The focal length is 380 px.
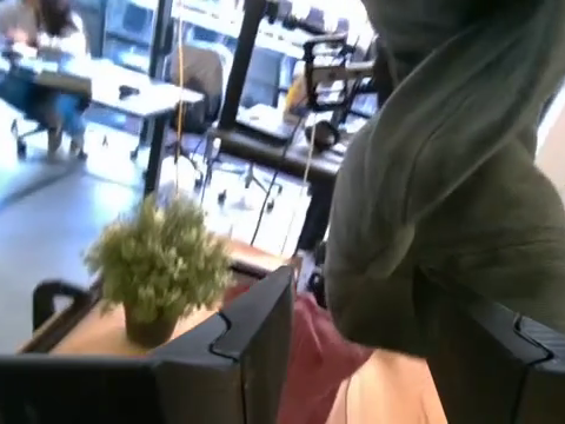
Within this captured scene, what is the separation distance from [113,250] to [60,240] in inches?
77.87

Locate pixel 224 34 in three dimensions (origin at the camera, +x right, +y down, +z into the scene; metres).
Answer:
(-0.480, -1.480, 3.230)

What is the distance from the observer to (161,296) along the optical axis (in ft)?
1.56

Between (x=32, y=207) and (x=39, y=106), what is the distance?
0.91 metres

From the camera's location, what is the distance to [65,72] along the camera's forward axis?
6.322ft

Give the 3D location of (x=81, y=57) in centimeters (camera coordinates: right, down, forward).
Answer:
(-134.0, -103.8, 264.7)

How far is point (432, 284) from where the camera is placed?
0.09 metres

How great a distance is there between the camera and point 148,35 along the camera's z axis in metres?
3.24

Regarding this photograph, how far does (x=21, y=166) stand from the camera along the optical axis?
2.79 m

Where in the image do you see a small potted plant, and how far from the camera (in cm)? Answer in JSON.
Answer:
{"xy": [159, 265], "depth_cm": 46.4}

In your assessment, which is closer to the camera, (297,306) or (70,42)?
(297,306)

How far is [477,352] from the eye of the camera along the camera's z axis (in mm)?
67

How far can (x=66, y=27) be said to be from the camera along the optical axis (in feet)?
8.98

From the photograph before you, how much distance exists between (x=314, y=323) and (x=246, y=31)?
93.1cm

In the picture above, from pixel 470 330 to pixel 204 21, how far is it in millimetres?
3590

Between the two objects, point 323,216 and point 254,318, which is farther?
point 323,216

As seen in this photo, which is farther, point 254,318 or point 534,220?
point 534,220

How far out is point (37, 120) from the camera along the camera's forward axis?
9.548 ft
